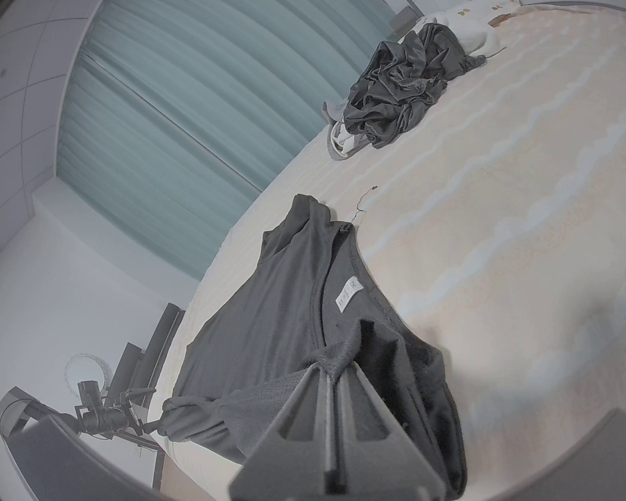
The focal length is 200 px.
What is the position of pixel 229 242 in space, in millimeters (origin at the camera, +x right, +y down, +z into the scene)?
(-478, -45, 1135)

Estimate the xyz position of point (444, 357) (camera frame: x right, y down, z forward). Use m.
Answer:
(0.072, 0.059, 0.091)

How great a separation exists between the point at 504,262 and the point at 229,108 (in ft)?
5.88

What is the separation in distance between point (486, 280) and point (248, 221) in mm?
1043

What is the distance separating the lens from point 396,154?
26.1cm

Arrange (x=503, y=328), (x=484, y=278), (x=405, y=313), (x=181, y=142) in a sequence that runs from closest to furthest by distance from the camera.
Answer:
(x=503, y=328)
(x=484, y=278)
(x=405, y=313)
(x=181, y=142)

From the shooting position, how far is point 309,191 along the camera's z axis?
1.554ft

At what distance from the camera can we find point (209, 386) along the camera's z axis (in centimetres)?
28.8

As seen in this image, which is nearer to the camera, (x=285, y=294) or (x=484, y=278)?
(x=484, y=278)

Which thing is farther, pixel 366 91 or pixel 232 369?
pixel 366 91

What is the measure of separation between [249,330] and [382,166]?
31.1 centimetres

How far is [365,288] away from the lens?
0.546 feet

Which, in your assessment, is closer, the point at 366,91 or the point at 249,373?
the point at 249,373

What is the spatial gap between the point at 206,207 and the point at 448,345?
6.934 feet

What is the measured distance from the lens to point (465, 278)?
0.11 metres

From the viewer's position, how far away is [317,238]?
27.6 cm

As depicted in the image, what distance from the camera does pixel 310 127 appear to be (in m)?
1.39

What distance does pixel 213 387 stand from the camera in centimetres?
27.5

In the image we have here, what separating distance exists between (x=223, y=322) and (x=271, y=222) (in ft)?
0.99

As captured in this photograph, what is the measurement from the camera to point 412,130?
269 mm

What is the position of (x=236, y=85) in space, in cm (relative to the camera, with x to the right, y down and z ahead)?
(-57.7, -119.8, 120.0)

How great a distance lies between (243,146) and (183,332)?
1.38m

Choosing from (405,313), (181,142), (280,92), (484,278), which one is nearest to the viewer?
(484,278)
